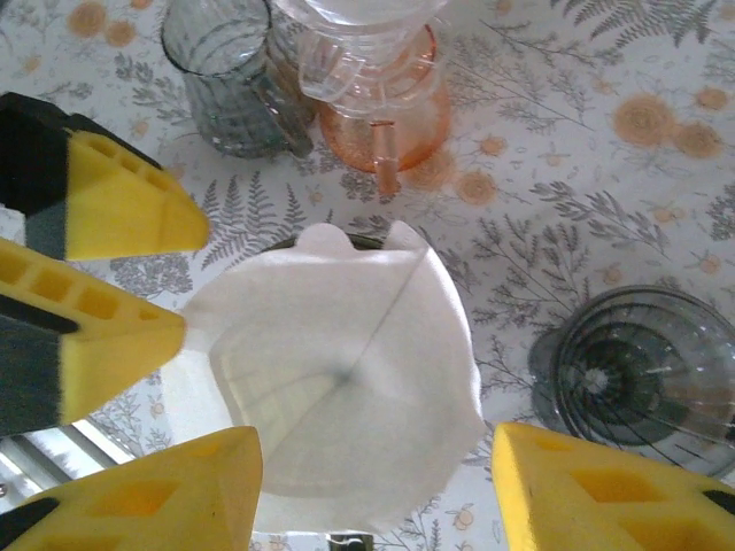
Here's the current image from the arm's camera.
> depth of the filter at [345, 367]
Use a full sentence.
By my estimate, the filter at [345, 367] is 193mm from the camera.
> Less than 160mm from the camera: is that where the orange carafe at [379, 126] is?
nope
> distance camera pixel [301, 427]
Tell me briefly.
The camera's distance to pixel [301, 427] comes out to 183mm.
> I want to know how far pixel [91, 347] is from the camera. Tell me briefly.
In camera coordinates, pixel [91, 347] has a depth of 116mm.
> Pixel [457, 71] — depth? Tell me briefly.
The distance from the camera to pixel [457, 71] is 375mm.
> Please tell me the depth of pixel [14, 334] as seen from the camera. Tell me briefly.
The depth of pixel [14, 334] is 106mm.
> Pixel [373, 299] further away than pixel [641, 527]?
yep
